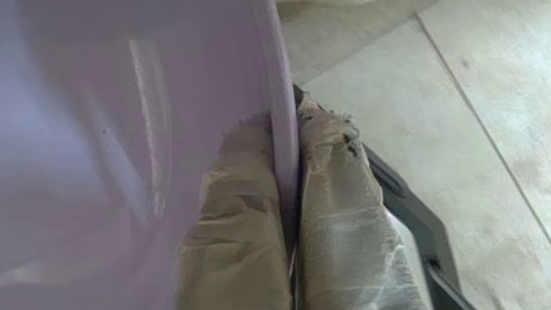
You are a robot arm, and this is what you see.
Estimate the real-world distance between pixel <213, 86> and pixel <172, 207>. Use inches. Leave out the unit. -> 1.4
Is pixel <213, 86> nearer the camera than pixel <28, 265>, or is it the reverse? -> pixel <213, 86>
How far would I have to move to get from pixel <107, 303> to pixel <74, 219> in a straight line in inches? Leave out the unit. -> 1.0
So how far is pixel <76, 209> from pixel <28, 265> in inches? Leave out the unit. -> 0.9
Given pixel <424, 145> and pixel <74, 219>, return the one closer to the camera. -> pixel <74, 219>
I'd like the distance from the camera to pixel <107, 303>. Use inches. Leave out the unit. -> 6.9
